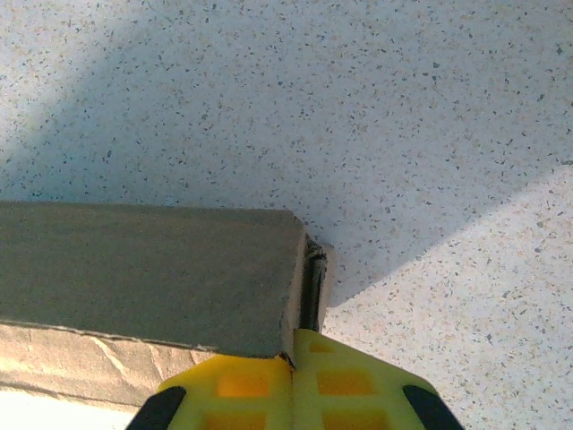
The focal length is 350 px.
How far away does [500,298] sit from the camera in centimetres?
23.9

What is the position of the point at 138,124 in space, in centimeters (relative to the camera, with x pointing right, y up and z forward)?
(-11.9, 7.5, 27.7)

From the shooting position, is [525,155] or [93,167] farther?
[93,167]

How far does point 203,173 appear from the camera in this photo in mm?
270

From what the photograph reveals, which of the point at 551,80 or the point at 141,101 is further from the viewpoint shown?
the point at 141,101

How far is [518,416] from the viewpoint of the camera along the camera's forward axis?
0.784ft

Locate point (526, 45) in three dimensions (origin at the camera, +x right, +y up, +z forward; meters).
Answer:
(0.161, 0.116, 0.233)

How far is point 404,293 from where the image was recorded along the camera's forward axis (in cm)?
24.9

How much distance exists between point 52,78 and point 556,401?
1.479 feet

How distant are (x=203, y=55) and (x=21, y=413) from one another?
0.337 metres

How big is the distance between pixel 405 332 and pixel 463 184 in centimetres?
11.2

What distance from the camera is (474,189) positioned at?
24.0 cm

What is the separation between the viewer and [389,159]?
0.814 ft

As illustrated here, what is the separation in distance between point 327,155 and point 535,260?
0.159 m

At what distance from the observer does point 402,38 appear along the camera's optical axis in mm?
245

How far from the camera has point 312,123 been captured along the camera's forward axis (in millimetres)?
256

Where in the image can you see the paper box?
(152,269)

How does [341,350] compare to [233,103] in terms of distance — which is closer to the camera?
[341,350]
